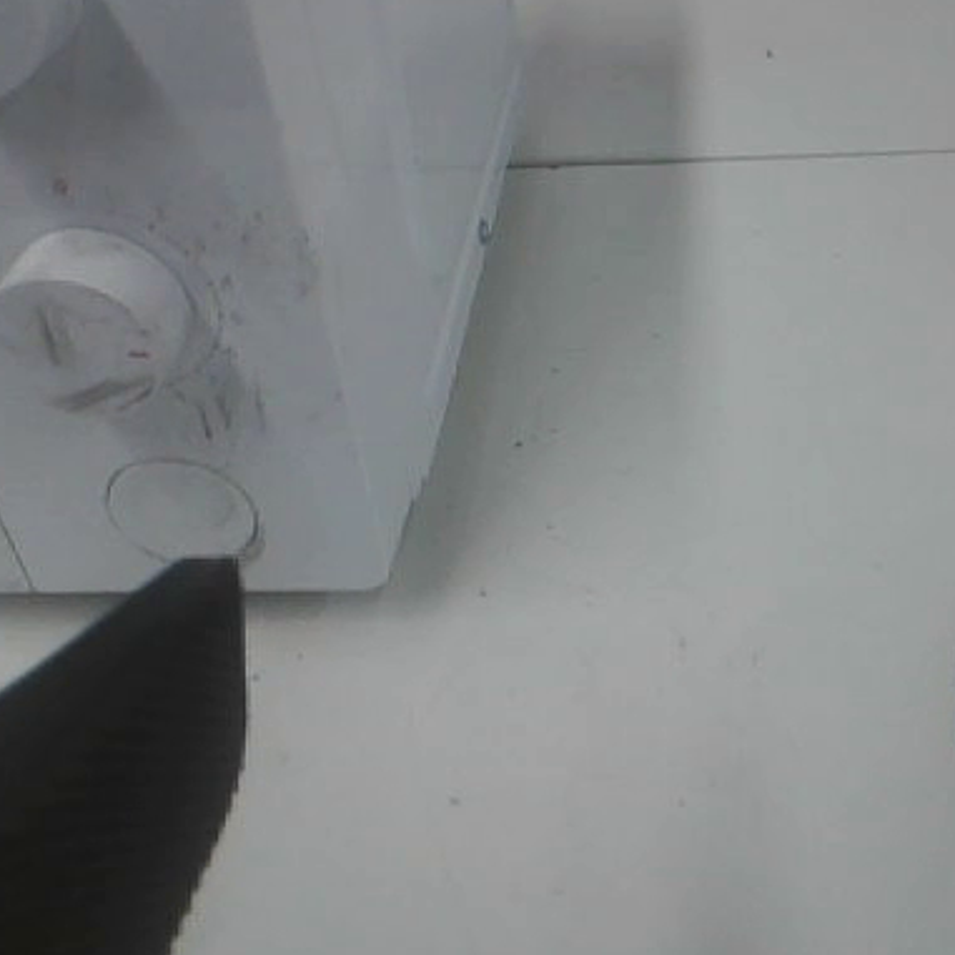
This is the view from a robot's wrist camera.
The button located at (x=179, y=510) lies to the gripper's left.
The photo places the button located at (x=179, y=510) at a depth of 302 mm.
